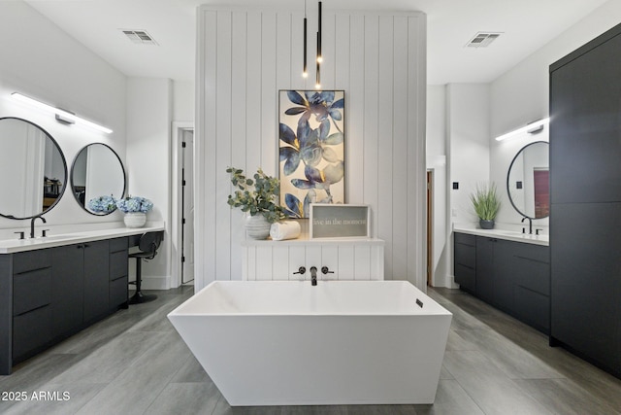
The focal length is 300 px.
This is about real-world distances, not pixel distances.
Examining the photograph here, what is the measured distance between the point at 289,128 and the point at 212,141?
71 cm

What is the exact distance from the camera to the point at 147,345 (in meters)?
2.54

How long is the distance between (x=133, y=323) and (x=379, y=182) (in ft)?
9.18

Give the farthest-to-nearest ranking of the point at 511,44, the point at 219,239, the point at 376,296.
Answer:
the point at 511,44, the point at 219,239, the point at 376,296

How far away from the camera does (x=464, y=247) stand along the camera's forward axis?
13.2ft

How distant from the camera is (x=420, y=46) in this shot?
282 cm

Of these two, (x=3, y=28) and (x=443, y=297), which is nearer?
(x=3, y=28)

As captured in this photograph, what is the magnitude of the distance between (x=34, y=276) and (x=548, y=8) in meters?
4.82

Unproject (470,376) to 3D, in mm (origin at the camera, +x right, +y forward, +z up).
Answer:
(1092, 2061, -1155)

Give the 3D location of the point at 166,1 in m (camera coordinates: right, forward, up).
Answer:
(-1.27, 2.66, 1.82)

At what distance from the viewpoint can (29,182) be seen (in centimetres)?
276

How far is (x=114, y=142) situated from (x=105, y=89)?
641 mm

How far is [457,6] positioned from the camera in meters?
2.72

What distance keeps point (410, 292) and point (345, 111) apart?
1675mm

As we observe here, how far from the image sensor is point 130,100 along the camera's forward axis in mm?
4156

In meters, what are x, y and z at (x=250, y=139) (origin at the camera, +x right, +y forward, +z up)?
(-0.55, 2.76, 0.62)

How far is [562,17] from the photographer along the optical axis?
2.86 meters

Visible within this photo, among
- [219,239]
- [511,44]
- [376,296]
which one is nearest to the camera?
[376,296]

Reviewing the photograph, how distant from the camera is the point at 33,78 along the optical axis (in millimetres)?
2816

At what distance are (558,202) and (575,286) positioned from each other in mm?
655

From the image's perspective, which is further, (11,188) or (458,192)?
(458,192)

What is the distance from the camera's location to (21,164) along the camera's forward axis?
270 cm

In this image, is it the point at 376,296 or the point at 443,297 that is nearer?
the point at 376,296
